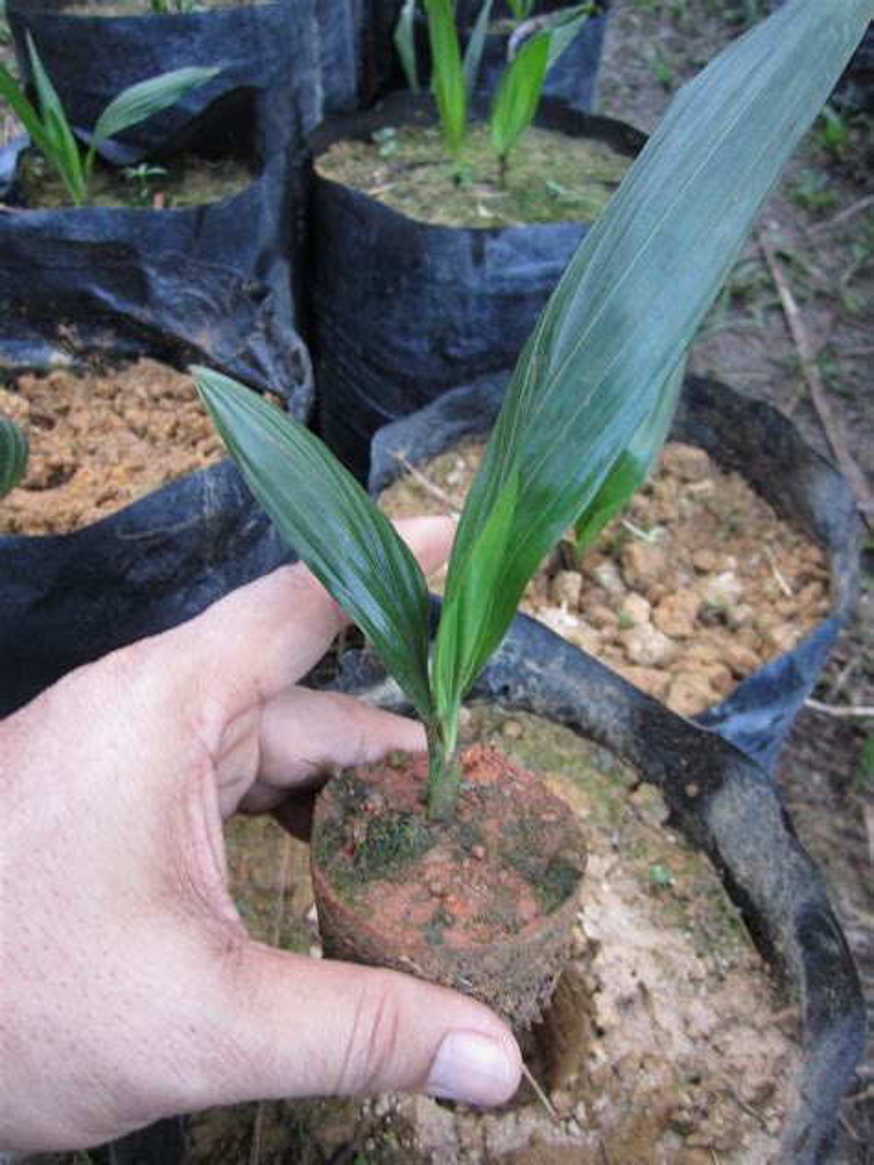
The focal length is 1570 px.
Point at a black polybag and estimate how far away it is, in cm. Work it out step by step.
Position in the image: (731, 450)
Edge pixels: (461, 388), (849, 612)
Apparent size = √((849 - 461)² + (612 - 388)²) = 448 px
Physical size ≈ 18.0 cm
Distance from the camera = focal length × physical size / apparent size = 1570 × 18.0 / 448 = 63.1 cm
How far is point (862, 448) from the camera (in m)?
0.85
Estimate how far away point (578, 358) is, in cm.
38.2
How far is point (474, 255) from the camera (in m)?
0.68
